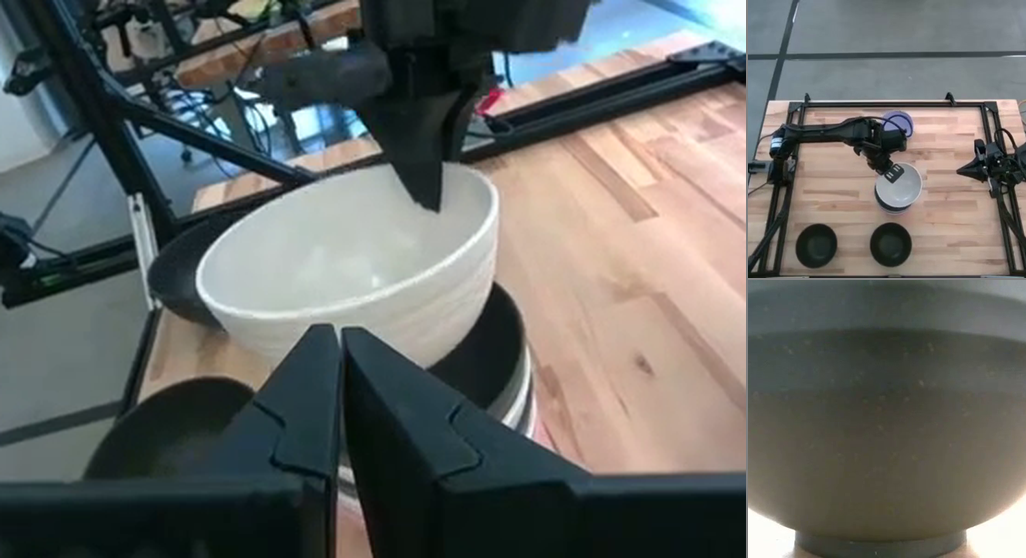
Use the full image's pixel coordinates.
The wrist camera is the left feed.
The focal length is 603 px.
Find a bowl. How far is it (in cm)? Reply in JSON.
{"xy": [342, 279], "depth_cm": 36.5}
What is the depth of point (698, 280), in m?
0.487
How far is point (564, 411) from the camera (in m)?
0.436
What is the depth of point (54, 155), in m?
4.519
